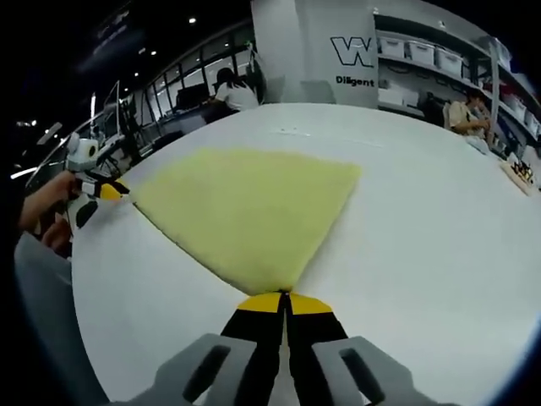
The photo places pixel x=415, y=123 at a depth of 54.0 cm.
The photo places the garment @ x=245, y=207 at a depth of 20.2 cm.
The photo places pixel x=161, y=224 at a depth of 20.3 cm.
The photo places pixel x=396, y=79 at a depth of 143.6 cm.
The photo places pixel x=142, y=265 at a depth of 15.4 cm.
The photo places pixel x=164, y=331 at a depth of 10.0 cm.
The depth of pixel x=402, y=84 is 142.2 cm.
Pixel x=183, y=346 lies at roughly 9.2 cm from the camera.
